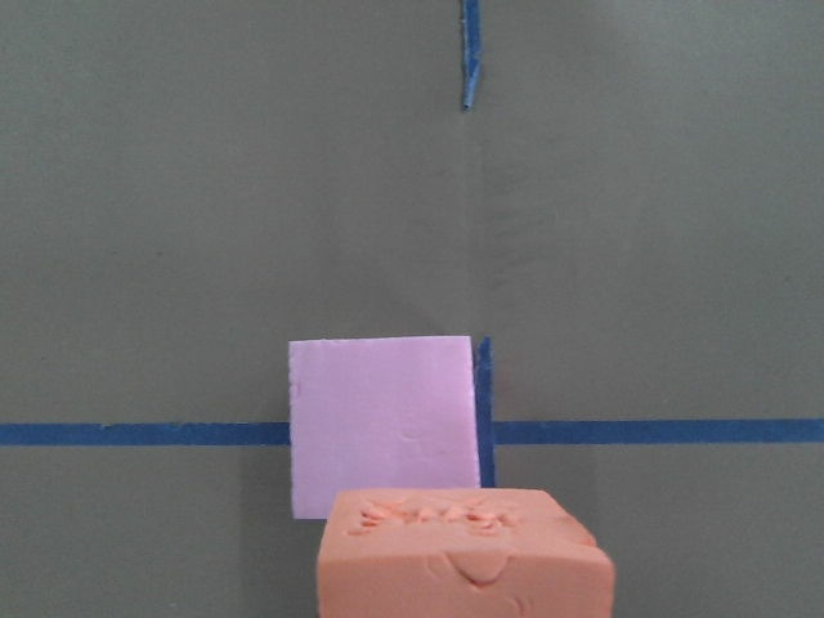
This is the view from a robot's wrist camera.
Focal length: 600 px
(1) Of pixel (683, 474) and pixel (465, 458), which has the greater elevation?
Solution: pixel (465, 458)
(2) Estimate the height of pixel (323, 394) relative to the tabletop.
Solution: 5.9 cm
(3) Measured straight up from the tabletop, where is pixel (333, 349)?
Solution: 5.9 cm
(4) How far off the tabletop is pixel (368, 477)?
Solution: 6.0 cm
